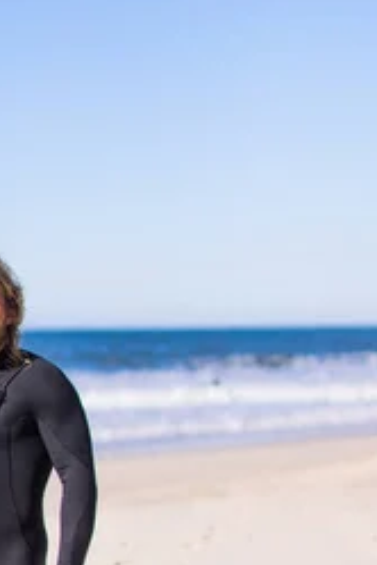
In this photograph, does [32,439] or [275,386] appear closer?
[32,439]

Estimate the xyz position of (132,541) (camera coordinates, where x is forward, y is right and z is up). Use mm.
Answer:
(9863, -441, -2078)

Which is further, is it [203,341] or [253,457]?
[203,341]

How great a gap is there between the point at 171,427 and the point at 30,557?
1635cm

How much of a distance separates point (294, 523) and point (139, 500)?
186 cm

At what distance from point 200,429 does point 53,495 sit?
7.77 m

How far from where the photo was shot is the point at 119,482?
13.1 metres

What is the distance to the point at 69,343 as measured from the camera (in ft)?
224

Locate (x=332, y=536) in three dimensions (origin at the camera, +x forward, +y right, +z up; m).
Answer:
(10.04, 1.17, -2.06)

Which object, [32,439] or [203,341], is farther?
[203,341]

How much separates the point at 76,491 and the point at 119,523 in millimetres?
7362

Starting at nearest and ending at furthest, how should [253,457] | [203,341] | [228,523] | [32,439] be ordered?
[32,439]
[228,523]
[253,457]
[203,341]

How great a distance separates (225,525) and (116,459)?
476 cm

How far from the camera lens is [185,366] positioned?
151 ft

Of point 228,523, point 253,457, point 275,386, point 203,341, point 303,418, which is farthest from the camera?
point 203,341

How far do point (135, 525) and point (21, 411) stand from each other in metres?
7.29

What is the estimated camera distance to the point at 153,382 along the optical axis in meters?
31.8

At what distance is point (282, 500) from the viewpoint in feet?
39.0

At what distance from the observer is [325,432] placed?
19.4 metres

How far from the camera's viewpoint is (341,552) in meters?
9.37

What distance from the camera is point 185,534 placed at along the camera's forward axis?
33.3ft

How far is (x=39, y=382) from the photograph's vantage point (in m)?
3.48

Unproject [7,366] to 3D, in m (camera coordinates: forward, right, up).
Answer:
(3.55, -0.52, -0.24)
